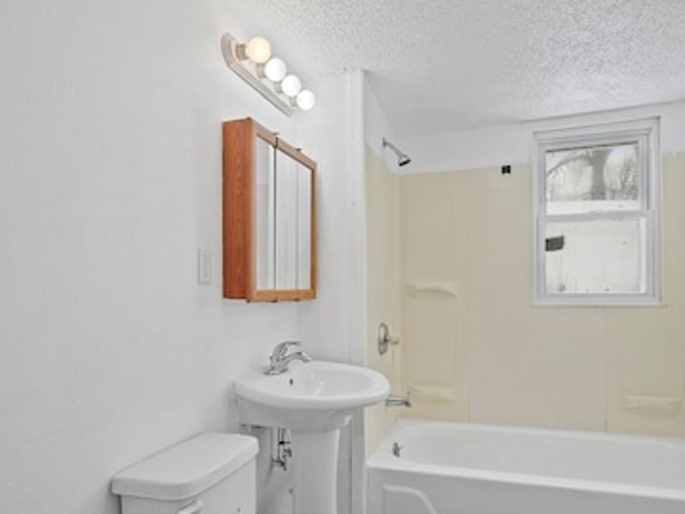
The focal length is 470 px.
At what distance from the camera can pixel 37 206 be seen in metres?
0.91

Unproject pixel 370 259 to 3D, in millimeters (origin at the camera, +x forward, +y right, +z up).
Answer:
(2407, 135, -27)

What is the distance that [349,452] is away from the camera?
2.14 metres

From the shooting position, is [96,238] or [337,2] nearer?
[96,238]

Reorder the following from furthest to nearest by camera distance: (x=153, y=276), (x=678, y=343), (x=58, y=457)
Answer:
(x=678, y=343)
(x=153, y=276)
(x=58, y=457)

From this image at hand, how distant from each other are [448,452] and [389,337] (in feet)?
2.64

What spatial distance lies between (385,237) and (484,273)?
69 cm

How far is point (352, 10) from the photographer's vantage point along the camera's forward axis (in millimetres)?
1794

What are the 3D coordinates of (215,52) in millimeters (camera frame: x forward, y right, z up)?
(1588, -414, 652)

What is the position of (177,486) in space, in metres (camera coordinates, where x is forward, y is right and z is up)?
(1.01, -0.37, -0.52)

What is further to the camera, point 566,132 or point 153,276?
point 566,132

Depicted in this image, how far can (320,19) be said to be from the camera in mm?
1858

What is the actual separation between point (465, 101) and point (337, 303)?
133cm

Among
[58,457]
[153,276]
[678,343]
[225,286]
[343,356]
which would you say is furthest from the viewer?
[678,343]

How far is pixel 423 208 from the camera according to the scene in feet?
10.1

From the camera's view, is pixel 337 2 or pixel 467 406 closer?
pixel 337 2

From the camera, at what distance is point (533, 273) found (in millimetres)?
2857

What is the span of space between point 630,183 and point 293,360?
88.6 inches

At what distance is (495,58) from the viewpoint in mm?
2162

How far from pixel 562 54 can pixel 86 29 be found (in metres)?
1.87

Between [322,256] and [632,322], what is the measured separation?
180 centimetres

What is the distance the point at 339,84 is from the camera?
7.40 ft

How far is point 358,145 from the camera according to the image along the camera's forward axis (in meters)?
2.20
